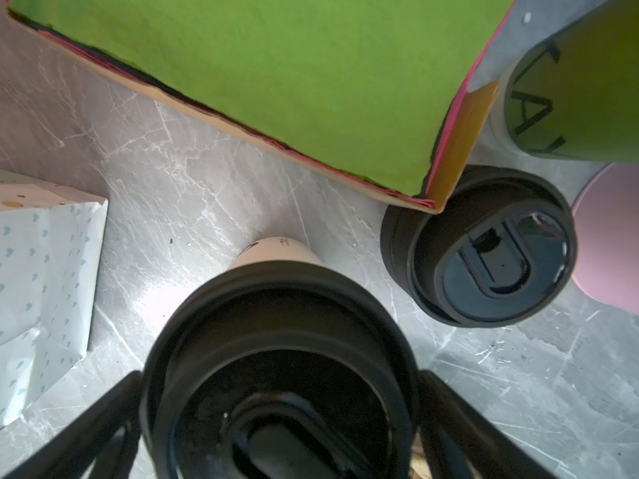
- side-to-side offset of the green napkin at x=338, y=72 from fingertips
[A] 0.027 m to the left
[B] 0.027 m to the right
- B
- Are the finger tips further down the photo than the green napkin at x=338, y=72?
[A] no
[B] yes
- B
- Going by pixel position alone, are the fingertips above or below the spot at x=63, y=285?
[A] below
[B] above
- A
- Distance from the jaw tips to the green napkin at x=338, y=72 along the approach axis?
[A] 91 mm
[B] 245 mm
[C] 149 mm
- A
